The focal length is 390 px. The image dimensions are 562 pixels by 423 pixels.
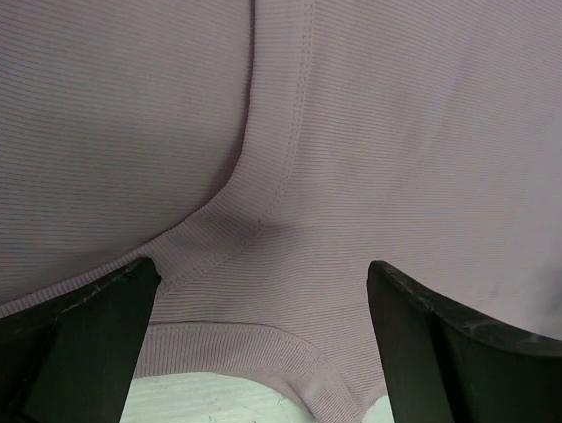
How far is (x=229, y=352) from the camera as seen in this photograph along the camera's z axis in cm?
18.3

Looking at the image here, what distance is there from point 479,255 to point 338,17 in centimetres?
17.9

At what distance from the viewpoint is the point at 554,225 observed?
0.940 feet

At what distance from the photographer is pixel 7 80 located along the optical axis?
112 millimetres

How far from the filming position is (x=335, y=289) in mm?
202

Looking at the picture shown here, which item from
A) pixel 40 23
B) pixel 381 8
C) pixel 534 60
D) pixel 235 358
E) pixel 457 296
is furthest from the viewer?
pixel 457 296

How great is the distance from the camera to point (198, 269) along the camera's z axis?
0.526 feet

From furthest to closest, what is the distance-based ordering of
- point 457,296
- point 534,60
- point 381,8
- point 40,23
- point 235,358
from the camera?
point 457,296 > point 534,60 > point 235,358 > point 381,8 > point 40,23

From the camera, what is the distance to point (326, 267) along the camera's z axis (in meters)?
0.19

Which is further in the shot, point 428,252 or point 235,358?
point 428,252

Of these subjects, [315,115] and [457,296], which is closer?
[315,115]

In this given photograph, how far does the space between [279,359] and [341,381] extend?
0.06 metres

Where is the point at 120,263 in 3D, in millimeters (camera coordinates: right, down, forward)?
(-60, 19, 144)

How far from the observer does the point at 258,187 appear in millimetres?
161

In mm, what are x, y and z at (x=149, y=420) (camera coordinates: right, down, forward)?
(-61, 96, 175)

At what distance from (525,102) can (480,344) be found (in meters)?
0.20

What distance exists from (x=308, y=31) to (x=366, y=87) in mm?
36

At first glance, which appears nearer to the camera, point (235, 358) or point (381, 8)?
point (381, 8)

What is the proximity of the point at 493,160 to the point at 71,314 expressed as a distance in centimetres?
22.7

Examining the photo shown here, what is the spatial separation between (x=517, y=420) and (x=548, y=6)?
0.741 feet

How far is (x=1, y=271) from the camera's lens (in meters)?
0.13

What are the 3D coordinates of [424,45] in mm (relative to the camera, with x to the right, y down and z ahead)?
(64, -74, 178)

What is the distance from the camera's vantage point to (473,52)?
19.3cm
